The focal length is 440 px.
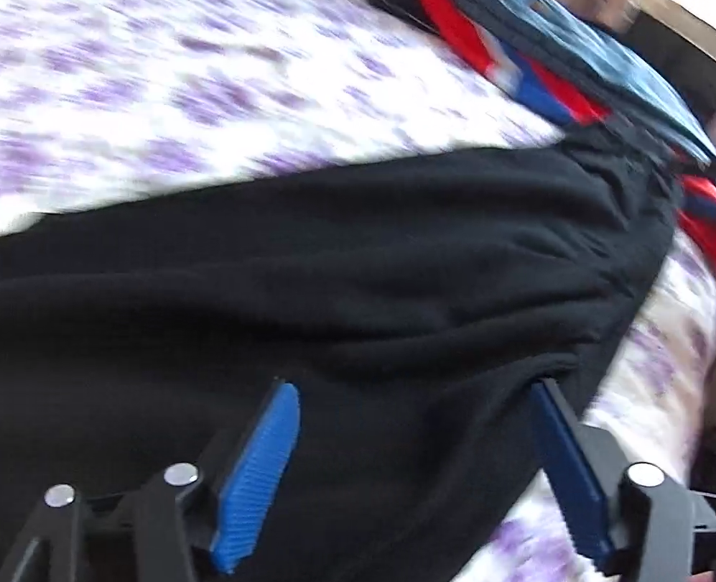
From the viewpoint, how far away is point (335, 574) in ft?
0.393

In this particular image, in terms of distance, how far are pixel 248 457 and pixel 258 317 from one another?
0.100 m

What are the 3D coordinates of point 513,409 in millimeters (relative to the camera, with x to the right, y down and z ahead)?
(65, 50, 173)

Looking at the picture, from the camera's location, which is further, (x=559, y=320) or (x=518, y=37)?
(x=518, y=37)

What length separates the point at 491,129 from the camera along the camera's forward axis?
37.0cm

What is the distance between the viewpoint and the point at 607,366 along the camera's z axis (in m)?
0.200

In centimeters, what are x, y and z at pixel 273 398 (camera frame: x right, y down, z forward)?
(-2.1, 2.6, 10.4)

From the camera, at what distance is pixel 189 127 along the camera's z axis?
264mm

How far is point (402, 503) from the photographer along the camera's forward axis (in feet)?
0.463

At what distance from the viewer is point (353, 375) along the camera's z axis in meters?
0.173

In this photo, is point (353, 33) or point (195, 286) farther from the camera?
point (353, 33)

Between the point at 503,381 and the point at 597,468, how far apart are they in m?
0.112

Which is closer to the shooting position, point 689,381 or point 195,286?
point 195,286

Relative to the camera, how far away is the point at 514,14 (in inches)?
18.01

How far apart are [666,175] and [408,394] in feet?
1.162

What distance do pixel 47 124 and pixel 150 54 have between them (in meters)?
0.129

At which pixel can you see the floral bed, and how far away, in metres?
(187, 44), 0.340 metres

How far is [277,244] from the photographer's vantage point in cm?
20.3
